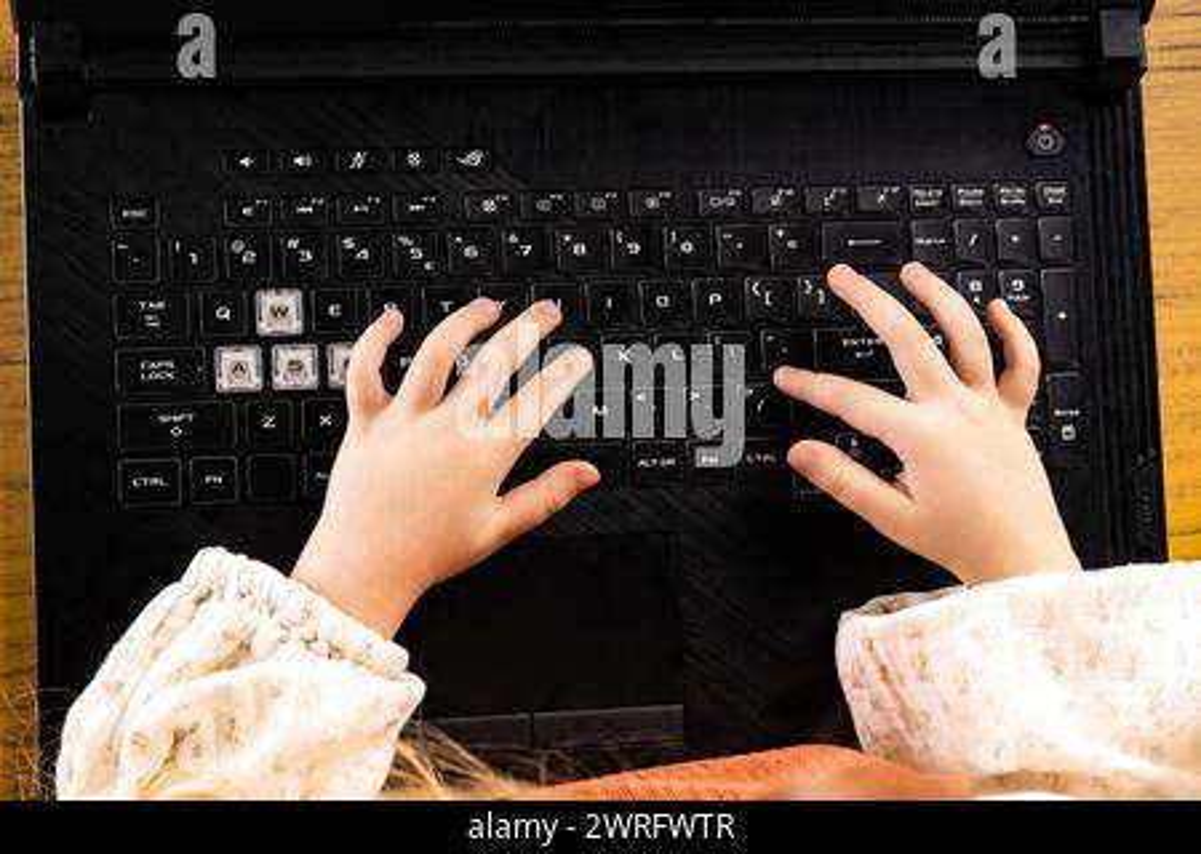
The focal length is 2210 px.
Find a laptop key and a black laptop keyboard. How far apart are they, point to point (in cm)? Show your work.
Laptop key: at (177, 425), depth ≈ 71.9 cm
Black laptop keyboard: at (585, 252), depth ≈ 73.4 cm
Difference in the image plane ≈ 14.5 cm
Depth difference = 73.4 - 71.9 = 1.5 cm
Total distance = √(difference in the image plane² + depth difference²) = √(14.5² + 1.5²) = 14.6 cm
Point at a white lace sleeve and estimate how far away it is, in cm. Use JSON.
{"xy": [238, 697], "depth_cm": 66.3}
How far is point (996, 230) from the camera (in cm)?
74.5
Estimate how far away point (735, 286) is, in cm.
73.7
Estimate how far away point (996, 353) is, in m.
0.74
